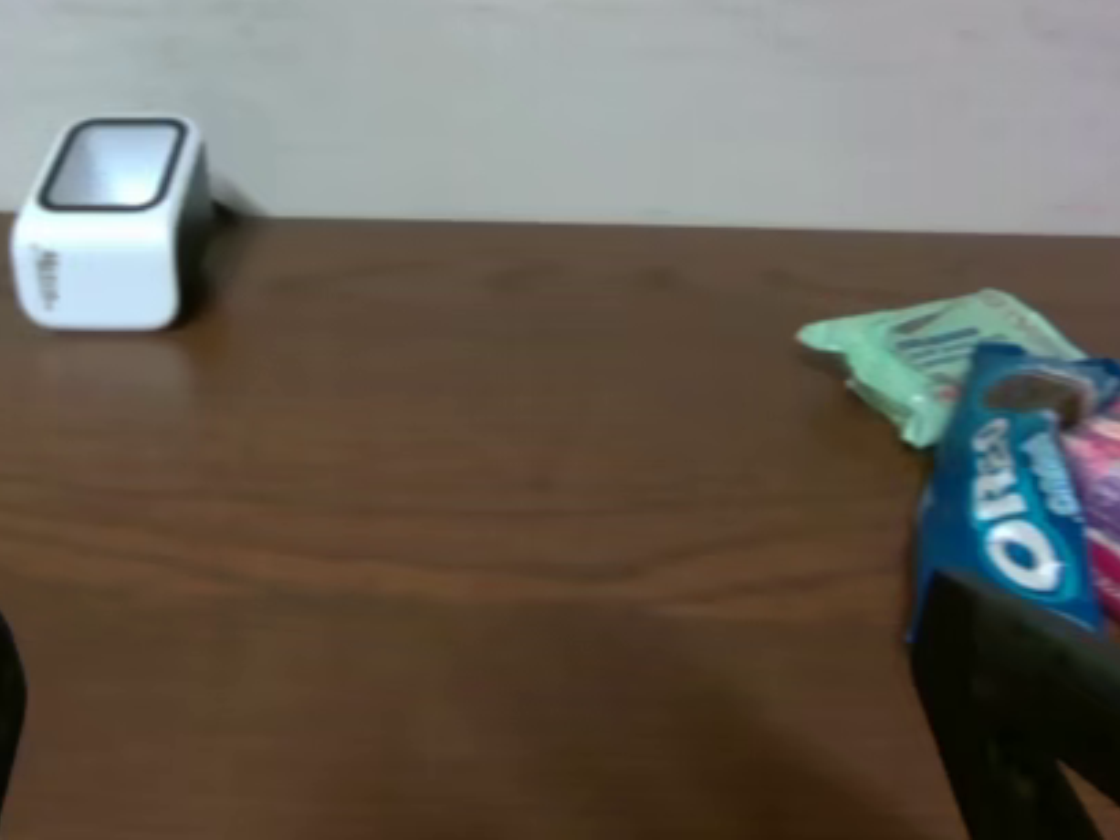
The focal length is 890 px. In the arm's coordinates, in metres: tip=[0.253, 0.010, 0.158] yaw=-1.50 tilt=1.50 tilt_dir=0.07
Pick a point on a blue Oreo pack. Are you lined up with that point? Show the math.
Blue Oreo pack: at (1003, 515)
Going straight down, the gripper lands: below the picture
Gap right in the picture: about 0.196 m
Gap up in the picture: about 0.178 m
Picture right, in the arm's axes = (cos(yaw), sin(yaw)) = (cos(-1.50), sin(-1.50)) = (0.071, -0.997)
Picture up, in the arm's axes = (-sin(yaw), cos(yaw)) = (0.997, 0.071)
Move = gap right * picture right + gap up * picture up = 0.196 * (0.071, -0.997) + 0.178 * (0.997, 0.071) = (0.191, -0.183) m
Target = tip + move = (0.253, 0.010) + (0.191, -0.183) = (0.444, -0.173) m
Distance to move = sqrt(0.191^2 + (-0.183)^2) = 0.265 m
Lined up (within 0.02 m)? 0.265 >= 0.02, so no
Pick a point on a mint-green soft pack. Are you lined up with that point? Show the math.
Mint-green soft pack: at (905, 348)
Going straight down, the gripper lands: below the picture
Gap right in the picture: about 0.213 m
Gap up in the picture: about 0.296 m
Picture right, in the arm's axes = (cos(yaw), sin(yaw)) = (cos(-1.50), sin(-1.50)) = (0.071, -0.997)
Picture up, in the arm's axes = (-sin(yaw), cos(yaw)) = (0.997, 0.071)
Move = gap right * picture right + gap up * picture up = 0.213 * (0.071, -0.997) + 0.296 * (0.997, 0.071) = (0.310, -0.191) m
Target = tip + move = (0.253, 0.010) + (0.310, -0.191) = (0.563, -0.181) m
Distance to move = sqrt(0.310^2 + (-0.191)^2) = 0.364 m
Lined up (within 0.02 m)? 0.364 >= 0.02, so no
